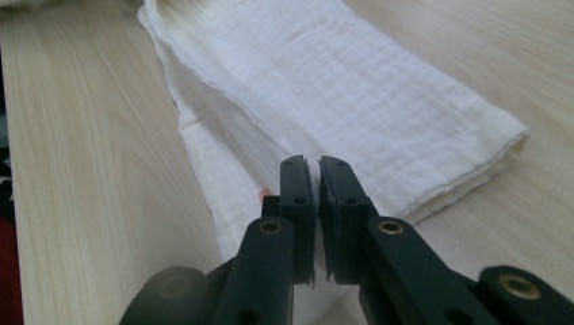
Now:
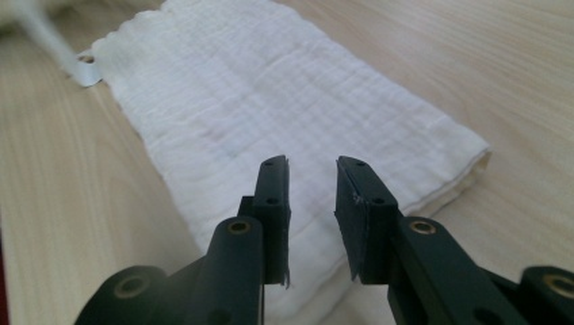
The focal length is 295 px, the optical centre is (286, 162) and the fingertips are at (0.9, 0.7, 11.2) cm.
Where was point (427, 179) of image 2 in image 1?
[457, 161]
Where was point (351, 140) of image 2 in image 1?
[376, 118]
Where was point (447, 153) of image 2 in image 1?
[480, 135]
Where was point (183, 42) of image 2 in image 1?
[204, 16]
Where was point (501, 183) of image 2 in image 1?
[534, 170]
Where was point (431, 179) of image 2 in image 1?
[462, 161]
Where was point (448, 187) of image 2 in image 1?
[480, 170]
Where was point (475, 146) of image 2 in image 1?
[512, 129]
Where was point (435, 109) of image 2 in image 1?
[467, 89]
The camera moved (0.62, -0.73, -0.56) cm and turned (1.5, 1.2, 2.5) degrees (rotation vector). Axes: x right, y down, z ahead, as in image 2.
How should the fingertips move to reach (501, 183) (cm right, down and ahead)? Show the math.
In image 1: (534, 170)
Lens distortion: small
Without the rotation = (534, 170) rotated by (-1.5, -1.2, -2.5) degrees = (524, 167)
Parallax in x = 524 − 501 = 23 px
Pixels from centre = 524 − 286 = 238 px
Depth = (focal length × move right − pixels from centre × move ahead) ÷ parallax = (295 × 0.62 − 238 × (-0.56)) ÷ 23 = (182.9 − (-133.28)) ÷ 23 = 316.18 ÷ 23 = 13.7 cm
Right of the camera = (x − centre x) × depth ÷ focal length = (501 − 286) × 13.7 ÷ 295 = 10.0 cm
Down from the camera = (y − centre y) × depth ÷ focal length = (183 − 162) × 13.7 ÷ 295 = 1.0 cm
From the fingertips = (right, down, depth) − fingertips = (10.0, 1.0, 13.7) − (0.9, 0.7, 11.2) = (9.1, 0.3, 2.5) cm
Between the fingers? no
